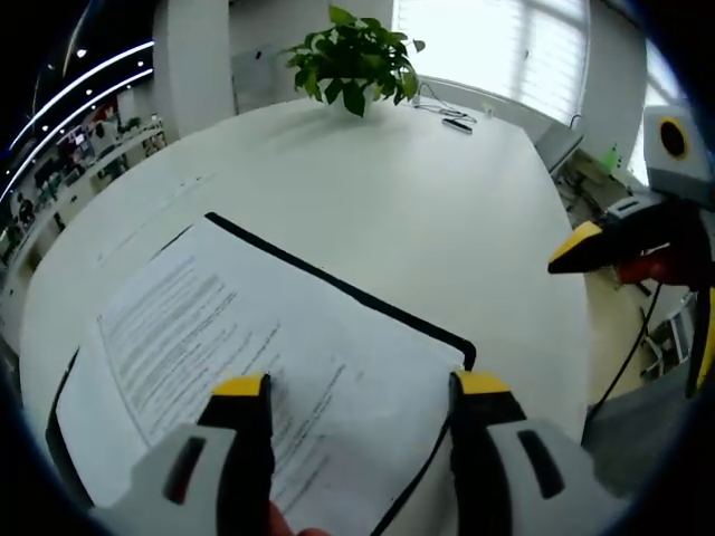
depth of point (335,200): 26.7 cm.
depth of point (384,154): 37.9 cm.
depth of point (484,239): 23.2 cm.
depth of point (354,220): 24.1 cm.
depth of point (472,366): 13.8 cm.
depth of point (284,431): 10.0 cm.
